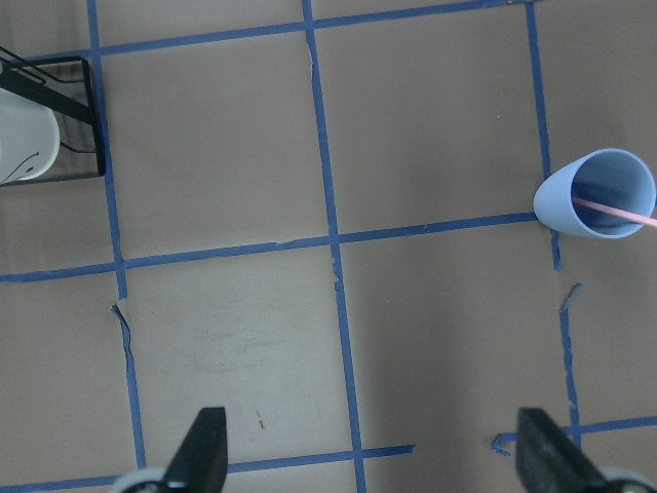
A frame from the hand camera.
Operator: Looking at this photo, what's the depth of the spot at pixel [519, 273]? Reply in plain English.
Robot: From where the picture was taken, the spot at pixel [519, 273] is about 524 millimeters away.
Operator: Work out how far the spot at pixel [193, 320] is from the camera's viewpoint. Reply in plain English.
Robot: The spot at pixel [193, 320] has a depth from the camera of 532 millimeters.
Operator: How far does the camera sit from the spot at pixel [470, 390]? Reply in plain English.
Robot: The spot at pixel [470, 390] sits 526 millimeters from the camera.
